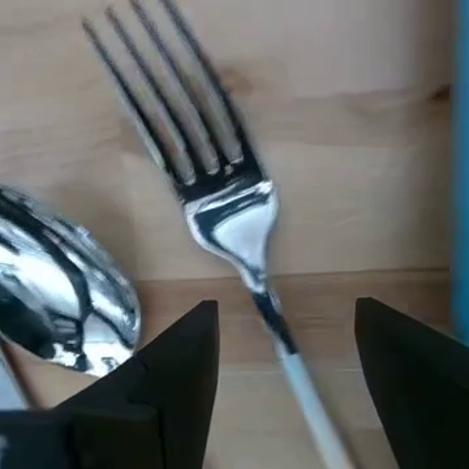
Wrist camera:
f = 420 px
An arm moving in from the image's left side grabs the first object it reaches horizontally. Which is it, the fork at (224,190) or the spoon at (37,275)? Answer: The spoon
Knock the fork at (224,190) into the spoon at (37,275): which way does the spoon at (37,275) go on camera, left or right? Answer: Left
